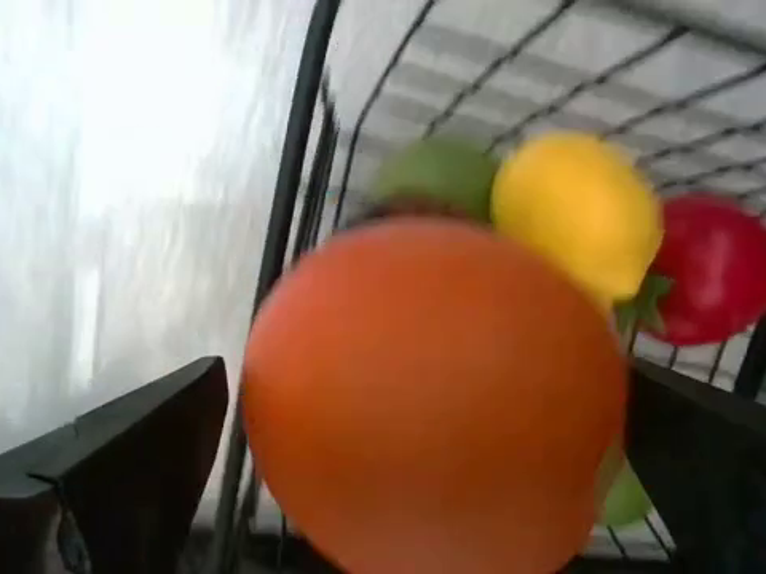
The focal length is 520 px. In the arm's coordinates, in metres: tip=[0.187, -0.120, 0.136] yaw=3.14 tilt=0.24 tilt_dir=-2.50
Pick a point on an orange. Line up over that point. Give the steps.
Orange: pixel (436, 369)
Where the gripper would land: (416, 382)
Offset right in the picture ≈ 0.000 m
Offset up in the picture ≈ 0.008 m
Picture right, in the arm's axes = (cos(yaw), sin(yaw)) = (cos(3.14), sin(3.14)) = (-1.000, 0.002)
Picture up, in the arm's axes = (-sin(yaw), cos(yaw)) = (-0.002, -1.000)
Move = offset right · picture right + offset up · picture up = 0.000 · (-1.000, 0.002) + 0.008 · (-0.002, -1.000) = (0.000, -0.008) m
New position = tip + move = (0.187, -0.120) + (0.000, -0.008) = (0.187, -0.128) m
Distance to move = √(0.000² + (-0.008)²) = 0.008 m
Lined up before the move (within 0.02 m)? 0.008 < 0.02, so yes
